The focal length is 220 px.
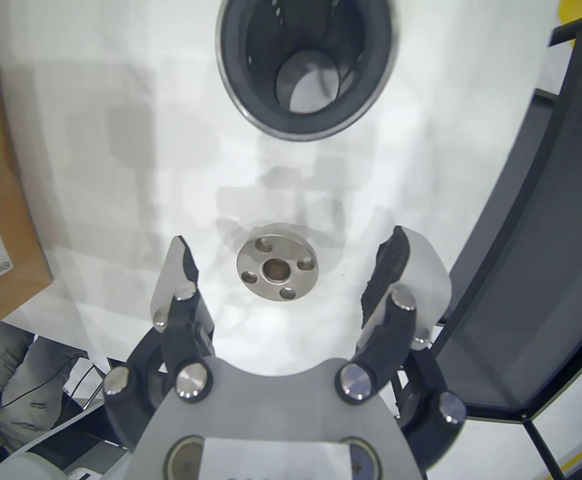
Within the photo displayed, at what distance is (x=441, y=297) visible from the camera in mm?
74

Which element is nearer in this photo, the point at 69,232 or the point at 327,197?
the point at 327,197

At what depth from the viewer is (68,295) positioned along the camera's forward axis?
22.5 cm

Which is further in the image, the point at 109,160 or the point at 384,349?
the point at 109,160

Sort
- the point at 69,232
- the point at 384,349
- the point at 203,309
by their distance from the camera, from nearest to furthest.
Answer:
1. the point at 384,349
2. the point at 203,309
3. the point at 69,232

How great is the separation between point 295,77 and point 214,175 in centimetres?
7.6

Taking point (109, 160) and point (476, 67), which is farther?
point (109, 160)

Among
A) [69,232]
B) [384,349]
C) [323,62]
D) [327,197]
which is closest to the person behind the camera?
[384,349]

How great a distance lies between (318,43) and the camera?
9.6 centimetres

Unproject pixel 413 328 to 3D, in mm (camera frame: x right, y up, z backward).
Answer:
(43, -31, -68)

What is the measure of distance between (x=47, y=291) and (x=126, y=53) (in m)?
0.270

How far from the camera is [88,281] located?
211 millimetres

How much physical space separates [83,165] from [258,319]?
0.187 metres

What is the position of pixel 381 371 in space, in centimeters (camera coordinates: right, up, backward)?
(2.8, -4.0, -6.0)

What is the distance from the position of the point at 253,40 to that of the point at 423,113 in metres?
0.098

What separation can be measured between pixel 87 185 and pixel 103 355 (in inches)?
9.45

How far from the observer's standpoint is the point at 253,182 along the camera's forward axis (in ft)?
0.469

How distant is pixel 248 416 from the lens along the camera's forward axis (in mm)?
52

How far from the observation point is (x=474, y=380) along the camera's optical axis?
18.22 inches

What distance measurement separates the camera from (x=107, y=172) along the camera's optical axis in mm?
154

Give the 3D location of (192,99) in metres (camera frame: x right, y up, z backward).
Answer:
(-0.054, 0.080, -0.125)

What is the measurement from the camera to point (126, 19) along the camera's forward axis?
10.9 centimetres

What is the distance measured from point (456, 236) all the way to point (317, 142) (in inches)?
4.41
